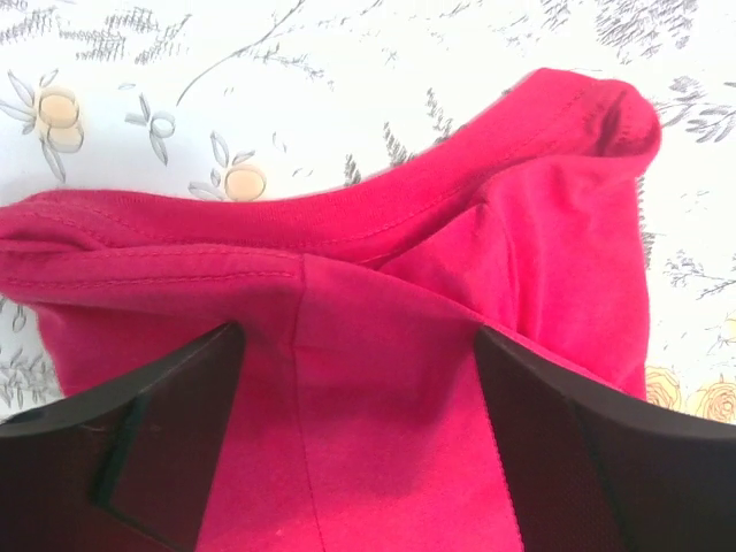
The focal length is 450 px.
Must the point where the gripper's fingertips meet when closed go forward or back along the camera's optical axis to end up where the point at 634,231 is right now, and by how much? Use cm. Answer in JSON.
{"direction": "forward", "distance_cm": 2.1}

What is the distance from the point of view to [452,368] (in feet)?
0.50

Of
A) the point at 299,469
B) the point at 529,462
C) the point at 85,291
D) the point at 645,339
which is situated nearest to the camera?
the point at 529,462

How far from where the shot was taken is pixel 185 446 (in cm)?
10.4

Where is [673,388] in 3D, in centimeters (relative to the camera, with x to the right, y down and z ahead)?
(14.0, 4.8, 19.9)

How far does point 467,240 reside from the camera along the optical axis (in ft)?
0.49

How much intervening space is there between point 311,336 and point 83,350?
0.07m

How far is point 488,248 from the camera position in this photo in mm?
149

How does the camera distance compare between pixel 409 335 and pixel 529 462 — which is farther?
pixel 409 335

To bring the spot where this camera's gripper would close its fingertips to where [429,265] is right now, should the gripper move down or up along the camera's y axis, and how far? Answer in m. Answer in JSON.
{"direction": "up", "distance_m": 0.023}

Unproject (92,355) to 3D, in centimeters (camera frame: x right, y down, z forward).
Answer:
(-8.0, 2.3, 13.5)

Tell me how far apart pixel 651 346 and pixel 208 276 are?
7.22 inches

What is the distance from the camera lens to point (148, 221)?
13.7cm

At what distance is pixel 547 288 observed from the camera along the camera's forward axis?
163mm

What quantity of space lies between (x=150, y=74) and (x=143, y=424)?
106 mm

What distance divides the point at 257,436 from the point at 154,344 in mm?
44

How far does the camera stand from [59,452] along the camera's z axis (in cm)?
6.1

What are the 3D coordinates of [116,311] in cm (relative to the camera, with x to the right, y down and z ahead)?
(-7.3, 0.9, 13.4)

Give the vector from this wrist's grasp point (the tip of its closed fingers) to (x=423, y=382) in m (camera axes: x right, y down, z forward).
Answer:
(0.023, 0.017, 0.003)

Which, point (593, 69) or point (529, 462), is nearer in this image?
point (529, 462)

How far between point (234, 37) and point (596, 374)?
0.565ft

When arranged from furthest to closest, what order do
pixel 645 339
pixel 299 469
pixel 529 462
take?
pixel 645 339
pixel 299 469
pixel 529 462

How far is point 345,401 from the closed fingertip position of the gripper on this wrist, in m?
0.02

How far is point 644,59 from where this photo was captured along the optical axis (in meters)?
0.17

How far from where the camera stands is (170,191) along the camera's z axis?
0.14m

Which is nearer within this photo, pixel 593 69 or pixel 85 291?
pixel 85 291

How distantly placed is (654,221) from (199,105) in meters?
0.18
